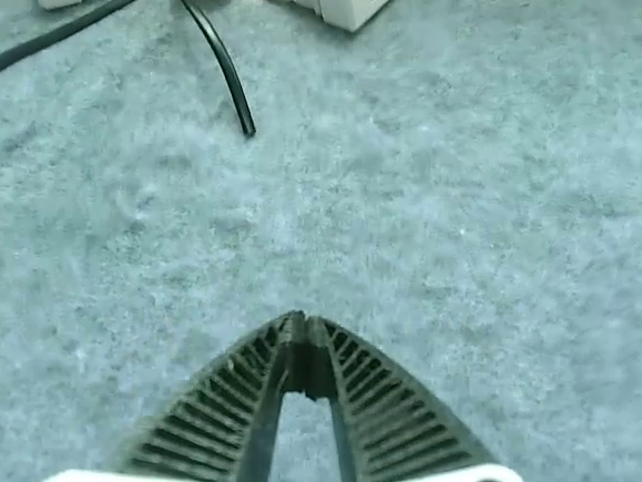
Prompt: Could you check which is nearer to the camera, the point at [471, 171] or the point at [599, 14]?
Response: The point at [471, 171]

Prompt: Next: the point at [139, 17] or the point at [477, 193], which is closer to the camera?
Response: The point at [477, 193]

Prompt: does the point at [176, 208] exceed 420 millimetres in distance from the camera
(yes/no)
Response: No

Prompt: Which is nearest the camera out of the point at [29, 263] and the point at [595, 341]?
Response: The point at [595, 341]

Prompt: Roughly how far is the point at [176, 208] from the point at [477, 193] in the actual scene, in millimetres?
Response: 118 millimetres

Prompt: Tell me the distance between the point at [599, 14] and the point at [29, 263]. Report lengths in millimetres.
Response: 270 millimetres

